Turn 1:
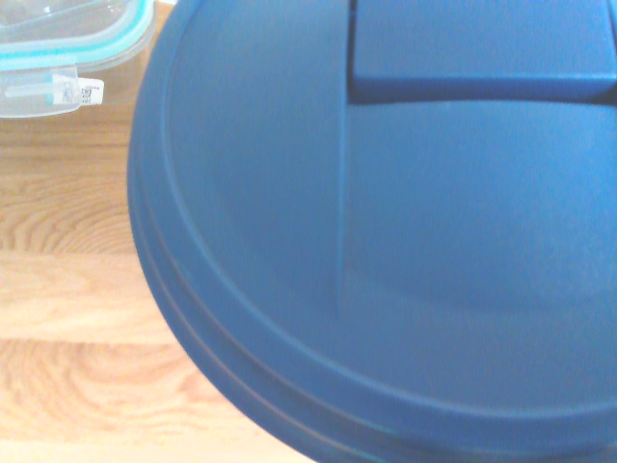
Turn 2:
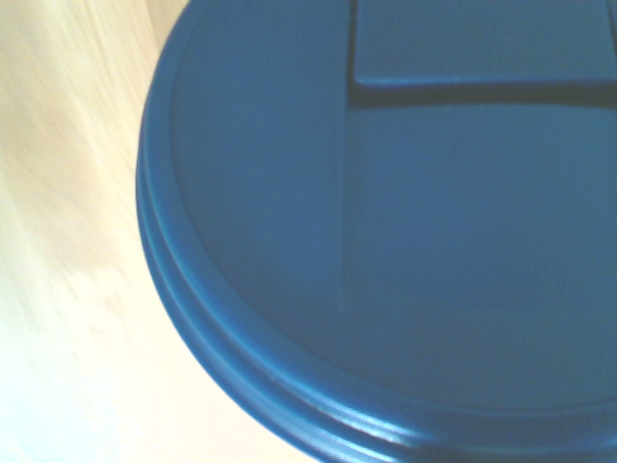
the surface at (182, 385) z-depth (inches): 17.7
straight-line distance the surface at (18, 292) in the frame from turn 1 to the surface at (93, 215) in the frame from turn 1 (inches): 2.2
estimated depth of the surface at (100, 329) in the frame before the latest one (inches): 12.2
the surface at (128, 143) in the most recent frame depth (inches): 14.8
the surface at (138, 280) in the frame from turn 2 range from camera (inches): 16.3
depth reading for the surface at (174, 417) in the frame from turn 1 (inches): 11.5
